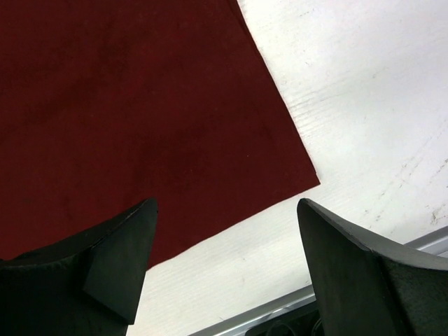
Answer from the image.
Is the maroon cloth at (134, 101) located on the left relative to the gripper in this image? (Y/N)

Y

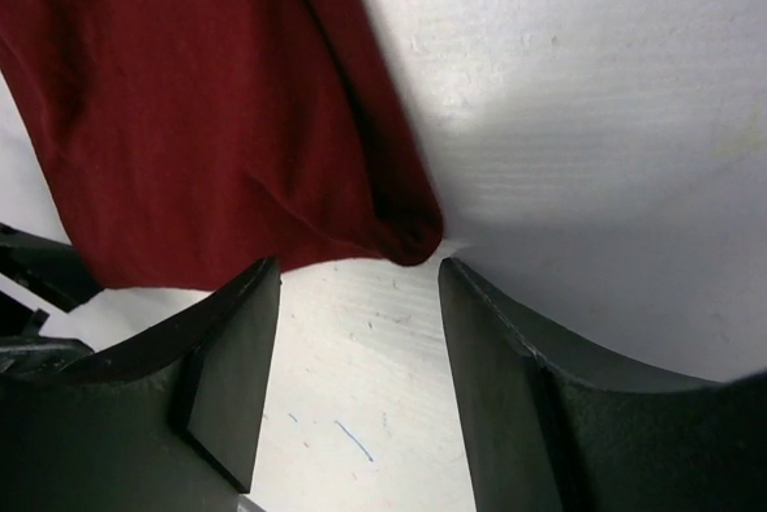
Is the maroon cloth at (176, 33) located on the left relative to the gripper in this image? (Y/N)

Y

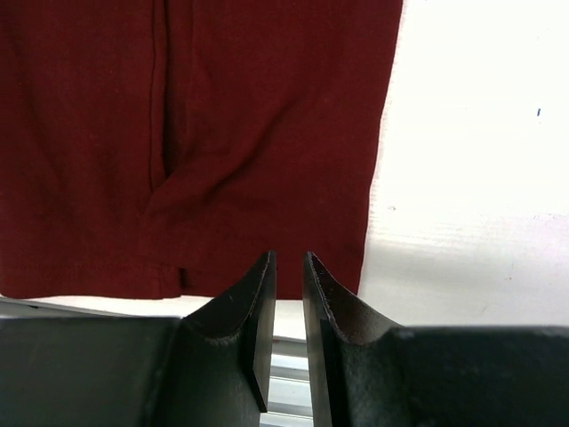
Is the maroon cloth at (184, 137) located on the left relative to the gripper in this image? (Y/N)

Y

